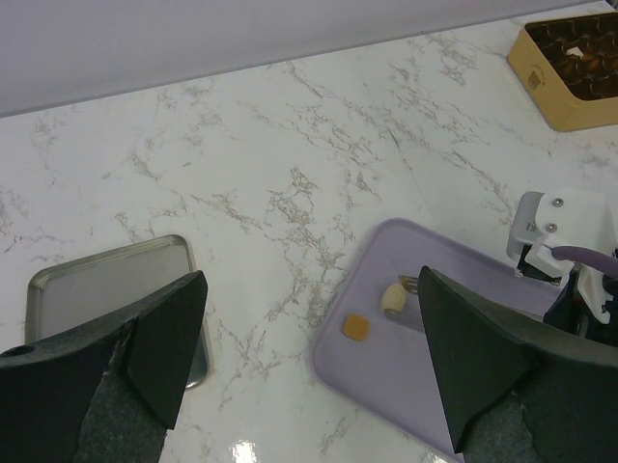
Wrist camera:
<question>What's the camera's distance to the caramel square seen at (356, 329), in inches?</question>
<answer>16.0in, roughly.</answer>
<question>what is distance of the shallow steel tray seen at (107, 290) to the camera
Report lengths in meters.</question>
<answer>The camera is 0.439m from the shallow steel tray seen at (107, 290).</answer>
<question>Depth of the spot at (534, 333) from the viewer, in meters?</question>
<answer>About 0.083m from the camera.</answer>
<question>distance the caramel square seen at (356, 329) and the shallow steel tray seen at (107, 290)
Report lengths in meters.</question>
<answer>It's about 0.292m.</answer>
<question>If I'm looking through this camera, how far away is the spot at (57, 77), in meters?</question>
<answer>Somewhere near 0.563m.</answer>
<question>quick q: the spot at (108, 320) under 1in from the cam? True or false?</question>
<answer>False.</answer>
